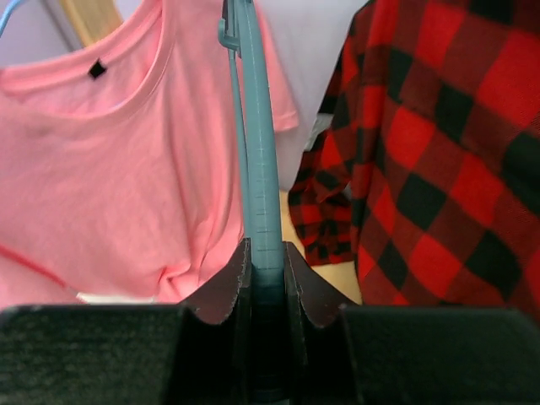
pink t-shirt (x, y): 110,177
